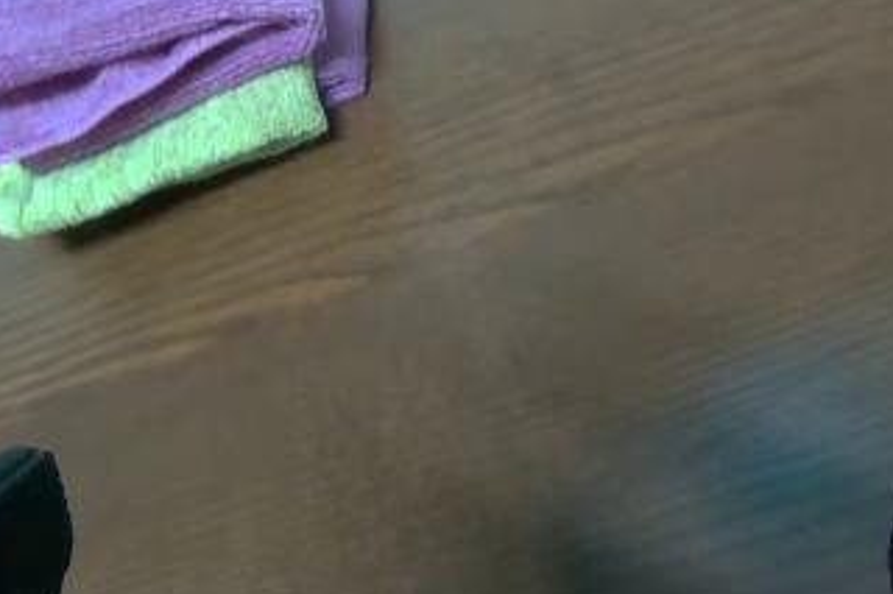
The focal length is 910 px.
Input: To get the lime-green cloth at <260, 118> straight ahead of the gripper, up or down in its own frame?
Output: Down.
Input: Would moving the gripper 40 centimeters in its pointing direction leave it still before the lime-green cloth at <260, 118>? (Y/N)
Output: N.
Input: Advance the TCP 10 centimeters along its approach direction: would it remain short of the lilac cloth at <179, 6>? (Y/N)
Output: Y.
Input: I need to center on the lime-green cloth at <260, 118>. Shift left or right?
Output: Left.
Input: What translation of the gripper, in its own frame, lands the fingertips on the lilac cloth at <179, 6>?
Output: Left 11.5 centimeters; down 2.5 centimeters; forward 28.0 centimeters.
